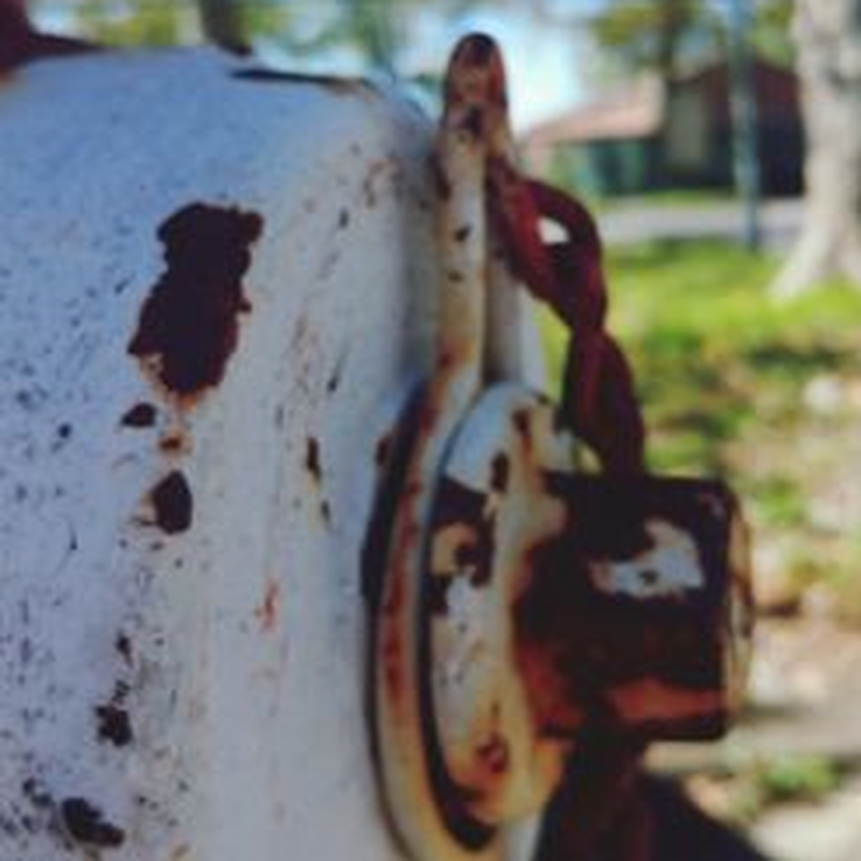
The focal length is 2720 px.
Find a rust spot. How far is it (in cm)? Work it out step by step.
Pixel: (197, 299)
Opposite edges: (173, 393), (222, 208)
Span in the image = √((222 − 173)² + (393 − 208)²) = 191 px
Actual span ≈ 2.5 cm
Distance = focal length × actual span ÷ span in the image = 2720 × 2.5 ÷ 191 = 35.6 cm
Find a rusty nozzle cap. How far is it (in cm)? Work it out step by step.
Pixel: (635, 610)
Opposite edges: (621, 736), (649, 477)
Span in the image = √((649 − 621)² + (736 − 477)²) = 261 px
Actual span ≈ 3.8 cm
Distance = focal length × actual span ÷ span in the image = 2720 × 3.8 ÷ 261 = 39.6 cm
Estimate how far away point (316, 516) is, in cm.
36.5
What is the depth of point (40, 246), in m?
0.360
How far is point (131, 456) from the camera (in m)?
0.337
